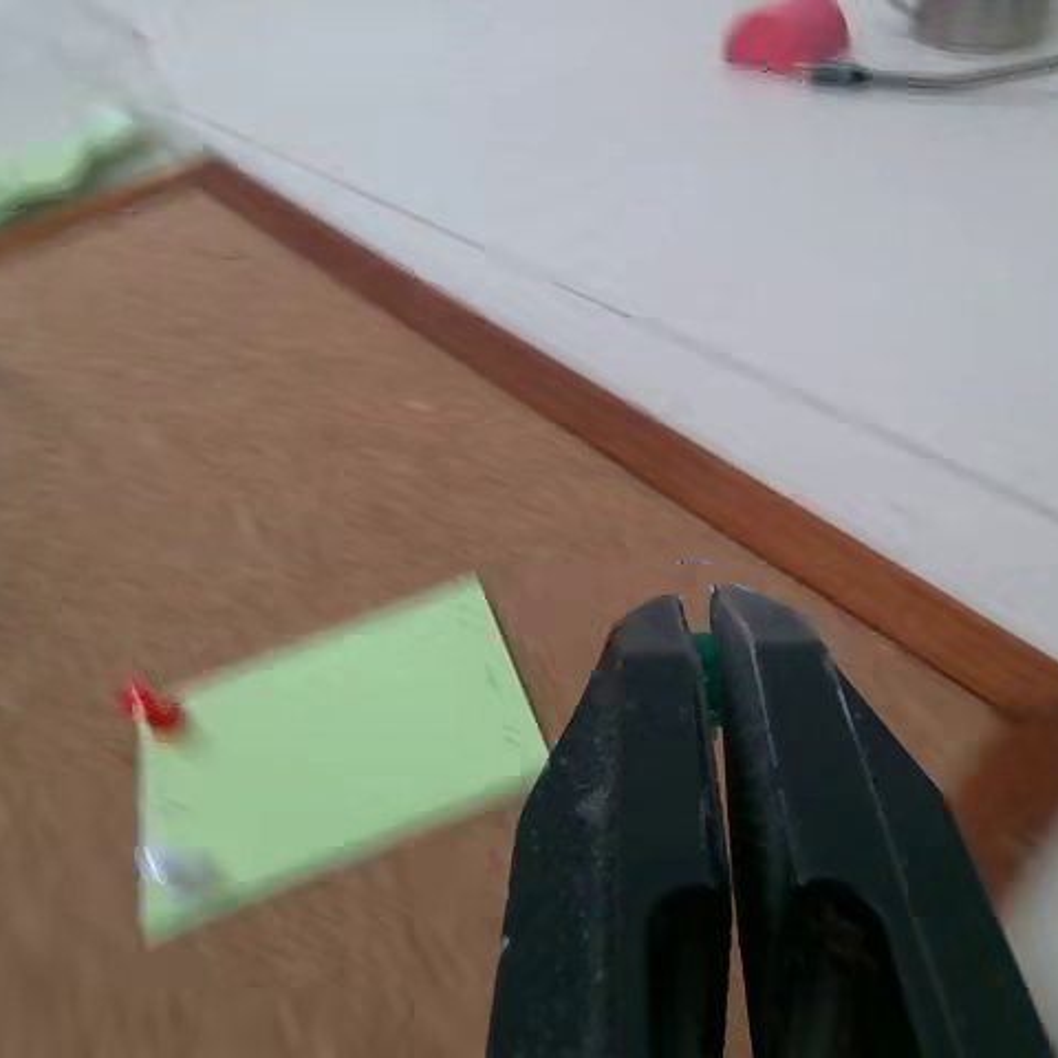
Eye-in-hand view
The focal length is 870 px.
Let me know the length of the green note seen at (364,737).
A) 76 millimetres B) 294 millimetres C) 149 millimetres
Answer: A)
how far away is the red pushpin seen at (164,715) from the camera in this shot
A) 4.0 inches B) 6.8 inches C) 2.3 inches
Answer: B)
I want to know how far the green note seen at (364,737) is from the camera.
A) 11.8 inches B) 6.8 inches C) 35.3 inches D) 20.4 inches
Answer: B)
